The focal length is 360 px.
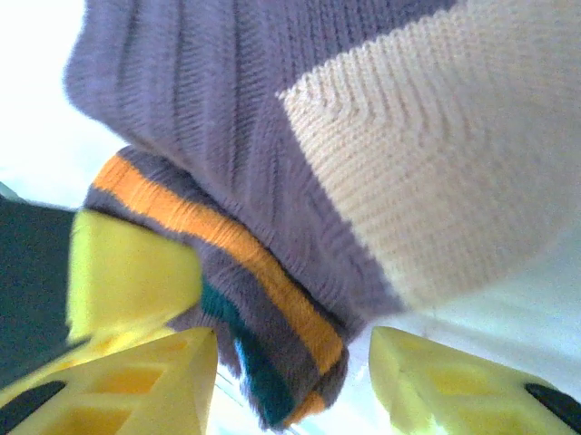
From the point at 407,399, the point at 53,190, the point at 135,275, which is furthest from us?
the point at 53,190

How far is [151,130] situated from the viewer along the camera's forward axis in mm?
84

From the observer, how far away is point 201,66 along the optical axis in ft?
0.250

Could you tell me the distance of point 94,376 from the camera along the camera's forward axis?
0.066 meters

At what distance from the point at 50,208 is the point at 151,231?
0.027m

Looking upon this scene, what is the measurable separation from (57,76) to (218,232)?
0.105 meters

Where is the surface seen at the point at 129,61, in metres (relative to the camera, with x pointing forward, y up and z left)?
(0.080, 0.035, 0.036)

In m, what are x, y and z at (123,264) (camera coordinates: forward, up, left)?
(0.095, -0.012, 0.044)

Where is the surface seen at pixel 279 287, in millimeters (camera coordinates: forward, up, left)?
(98, -19, 3)

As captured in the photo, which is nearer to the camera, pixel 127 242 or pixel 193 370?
pixel 193 370

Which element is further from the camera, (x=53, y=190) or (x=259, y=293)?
(x=53, y=190)

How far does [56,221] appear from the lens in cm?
9.5

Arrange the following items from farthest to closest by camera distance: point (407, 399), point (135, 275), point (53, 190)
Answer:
1. point (53, 190)
2. point (135, 275)
3. point (407, 399)

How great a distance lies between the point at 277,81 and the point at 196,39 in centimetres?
2.2

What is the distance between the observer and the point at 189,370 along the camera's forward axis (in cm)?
7.1

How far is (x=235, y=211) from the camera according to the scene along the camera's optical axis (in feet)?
0.319

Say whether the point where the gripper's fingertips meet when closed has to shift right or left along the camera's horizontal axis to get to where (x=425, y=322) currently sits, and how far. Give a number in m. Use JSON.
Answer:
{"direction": "right", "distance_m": 0.036}

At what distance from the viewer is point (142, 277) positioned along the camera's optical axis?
9.7cm

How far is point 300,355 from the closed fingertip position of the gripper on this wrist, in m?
0.004

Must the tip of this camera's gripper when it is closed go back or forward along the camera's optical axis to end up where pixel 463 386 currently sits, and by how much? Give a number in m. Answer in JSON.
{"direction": "back", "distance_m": 0.022}

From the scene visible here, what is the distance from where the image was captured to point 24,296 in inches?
3.30

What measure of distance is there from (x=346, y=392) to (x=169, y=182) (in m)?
0.112

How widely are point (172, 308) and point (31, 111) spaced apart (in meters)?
0.152

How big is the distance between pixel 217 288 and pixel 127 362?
32mm

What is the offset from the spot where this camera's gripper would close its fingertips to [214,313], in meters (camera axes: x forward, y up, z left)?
(0.007, 0.007, 0.022)

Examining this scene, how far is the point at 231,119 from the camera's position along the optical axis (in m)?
0.078

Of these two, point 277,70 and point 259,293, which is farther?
point 259,293
